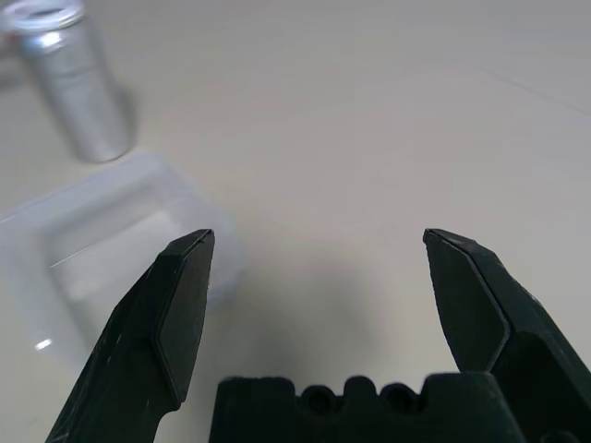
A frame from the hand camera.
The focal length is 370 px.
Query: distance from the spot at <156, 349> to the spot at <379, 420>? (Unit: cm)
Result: 4.8 cm
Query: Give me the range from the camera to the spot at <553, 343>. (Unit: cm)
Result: 7.0 cm
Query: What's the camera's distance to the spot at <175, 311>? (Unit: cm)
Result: 8.8 cm
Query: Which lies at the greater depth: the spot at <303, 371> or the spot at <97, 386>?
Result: The spot at <303, 371>
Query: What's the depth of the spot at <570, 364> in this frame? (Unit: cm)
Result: 6.7 cm
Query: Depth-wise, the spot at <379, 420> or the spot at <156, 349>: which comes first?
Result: The spot at <379, 420>
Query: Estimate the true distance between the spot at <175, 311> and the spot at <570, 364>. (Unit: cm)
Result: 8.3 cm
